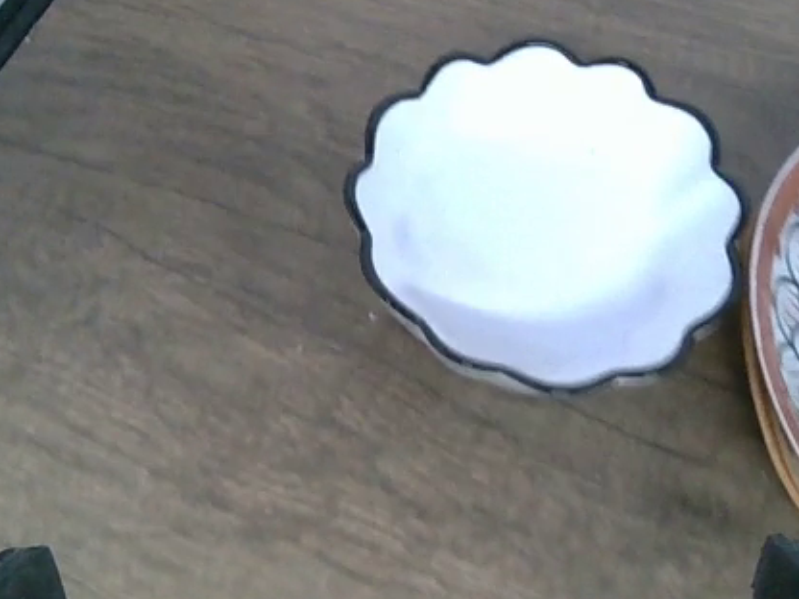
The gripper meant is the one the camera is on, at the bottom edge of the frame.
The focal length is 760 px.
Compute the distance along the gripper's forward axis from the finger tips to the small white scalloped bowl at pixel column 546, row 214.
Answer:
21.8 cm.
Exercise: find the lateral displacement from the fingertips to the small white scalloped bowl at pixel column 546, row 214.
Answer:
Right by 5.6 cm.
